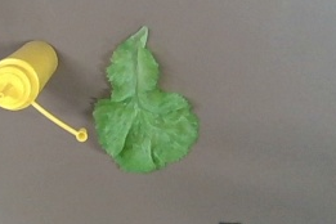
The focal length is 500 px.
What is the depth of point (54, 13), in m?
0.58
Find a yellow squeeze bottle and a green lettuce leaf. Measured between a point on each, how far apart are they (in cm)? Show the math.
Yellow squeeze bottle: pixel (22, 75), depth: about 43.5 cm
Green lettuce leaf: pixel (143, 110), depth: about 57.4 cm
Gap in the image plane: about 12.4 cm
Depth gap = 57.4 - 43.5 = 13.9 cm
Straight-line distance = sqrt(gap in the image plane^2 + depth gap^2) = sqrt(12.4^2 + 13.9^2) = 18.6 cm
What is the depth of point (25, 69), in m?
0.44
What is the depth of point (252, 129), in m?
0.59
